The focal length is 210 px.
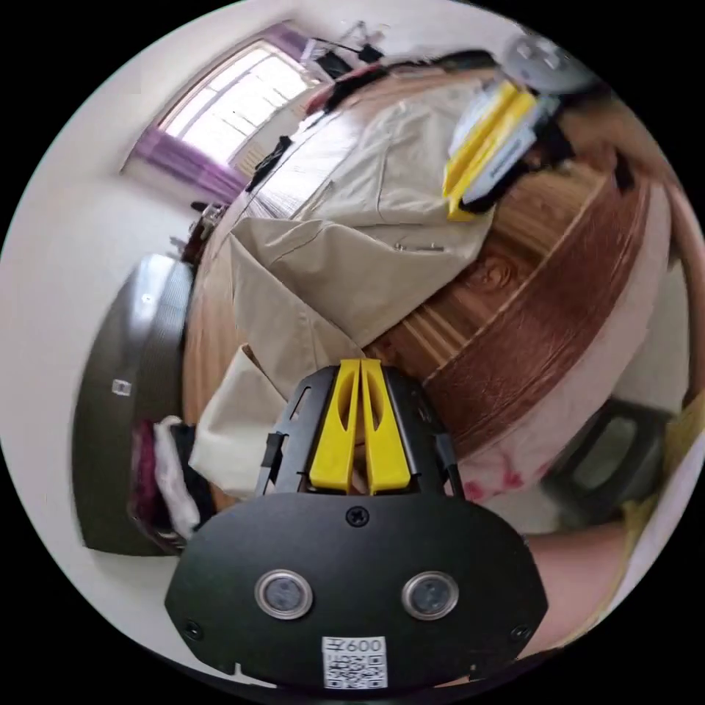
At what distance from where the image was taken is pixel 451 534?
0.130 feet

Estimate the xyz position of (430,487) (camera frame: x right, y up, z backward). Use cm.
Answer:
(2.5, -4.2, -5.8)

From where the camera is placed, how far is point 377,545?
1.54 inches

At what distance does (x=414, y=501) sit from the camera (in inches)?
1.91

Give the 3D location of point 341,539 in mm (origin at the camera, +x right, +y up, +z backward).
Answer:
(-4, -45, -41)

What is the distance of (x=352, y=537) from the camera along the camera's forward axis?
1.62 inches

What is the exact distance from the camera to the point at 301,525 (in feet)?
0.142

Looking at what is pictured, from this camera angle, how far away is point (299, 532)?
41 mm

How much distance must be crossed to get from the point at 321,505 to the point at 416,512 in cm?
2.6

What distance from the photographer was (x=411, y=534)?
41 mm

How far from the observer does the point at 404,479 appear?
6.2cm

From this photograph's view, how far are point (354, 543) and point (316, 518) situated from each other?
12mm

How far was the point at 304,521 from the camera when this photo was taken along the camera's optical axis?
44 mm

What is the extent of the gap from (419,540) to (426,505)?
0.010m

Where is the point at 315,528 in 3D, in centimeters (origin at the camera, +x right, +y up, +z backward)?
(-1.1, -4.4, -4.3)
